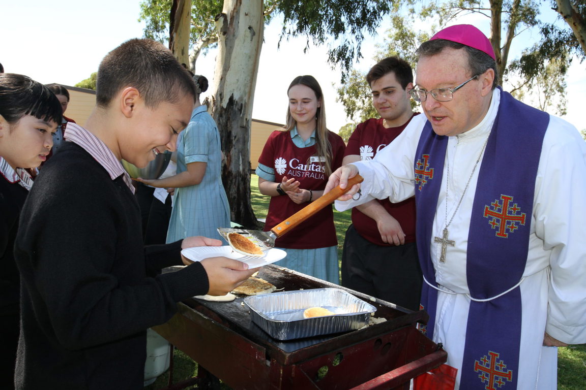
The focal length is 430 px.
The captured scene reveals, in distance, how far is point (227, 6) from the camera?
7098 millimetres

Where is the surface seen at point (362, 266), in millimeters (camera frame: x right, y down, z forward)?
(513, 524, 3135)

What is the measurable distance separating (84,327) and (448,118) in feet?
5.65

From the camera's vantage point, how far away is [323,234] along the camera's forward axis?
11.9 feet

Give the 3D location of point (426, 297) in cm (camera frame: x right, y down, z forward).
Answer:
(72, 56, 232)

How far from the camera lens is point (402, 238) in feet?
9.55

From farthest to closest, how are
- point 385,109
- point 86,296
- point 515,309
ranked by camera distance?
1. point 385,109
2. point 515,309
3. point 86,296

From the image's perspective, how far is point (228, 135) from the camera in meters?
7.36

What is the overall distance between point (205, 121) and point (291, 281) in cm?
169

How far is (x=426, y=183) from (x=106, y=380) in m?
1.75

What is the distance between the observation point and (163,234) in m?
4.31

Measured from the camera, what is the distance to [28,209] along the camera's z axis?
51.2 inches

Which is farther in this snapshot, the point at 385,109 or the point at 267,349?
the point at 385,109

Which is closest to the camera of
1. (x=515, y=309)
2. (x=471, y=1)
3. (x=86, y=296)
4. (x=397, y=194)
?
(x=86, y=296)

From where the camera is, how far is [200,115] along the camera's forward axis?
11.5ft

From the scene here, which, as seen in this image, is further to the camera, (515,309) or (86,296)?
(515,309)

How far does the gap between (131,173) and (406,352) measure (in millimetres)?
2437

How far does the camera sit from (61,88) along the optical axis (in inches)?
185

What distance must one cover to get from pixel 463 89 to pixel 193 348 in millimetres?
1732

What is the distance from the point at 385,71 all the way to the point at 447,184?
4.52 feet

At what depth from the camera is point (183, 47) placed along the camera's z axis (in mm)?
9406

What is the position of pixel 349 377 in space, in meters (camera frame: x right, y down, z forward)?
(0.23, 0.75, 1.76)

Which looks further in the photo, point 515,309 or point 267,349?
point 515,309
